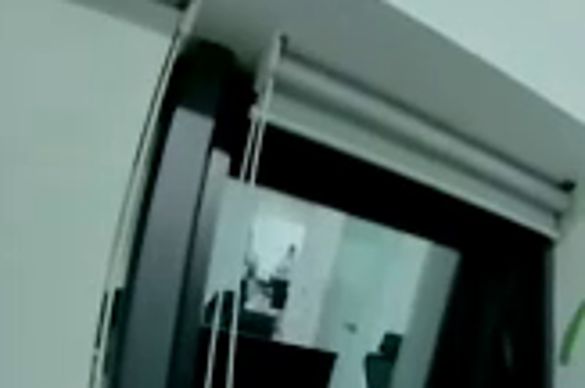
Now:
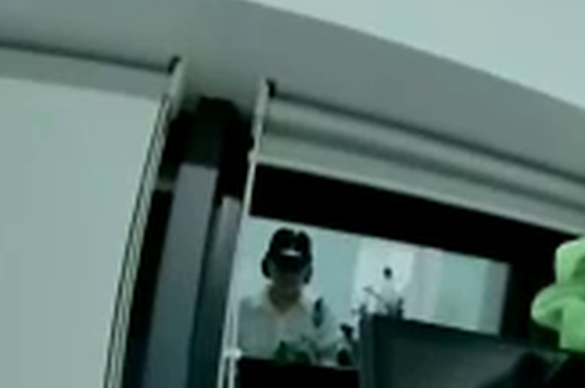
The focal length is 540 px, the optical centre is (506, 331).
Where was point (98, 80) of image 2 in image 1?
[105, 3]
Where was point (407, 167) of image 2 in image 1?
[399, 147]
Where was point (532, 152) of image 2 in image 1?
[514, 150]
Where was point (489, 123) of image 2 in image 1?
[484, 118]
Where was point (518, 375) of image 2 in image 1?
moved
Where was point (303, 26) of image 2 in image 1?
out of view
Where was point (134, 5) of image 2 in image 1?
out of view
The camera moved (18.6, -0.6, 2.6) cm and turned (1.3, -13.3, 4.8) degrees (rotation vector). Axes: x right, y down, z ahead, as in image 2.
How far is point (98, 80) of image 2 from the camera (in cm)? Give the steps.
Same point in image 1: (105, 3)
Lens distortion: too large to triangulate
Estimated depth ≈ 67.0 cm
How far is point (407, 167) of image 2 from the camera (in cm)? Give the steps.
Same point in image 1: (399, 147)
Lens distortion: too large to triangulate
Estimated depth ≈ 96.8 cm
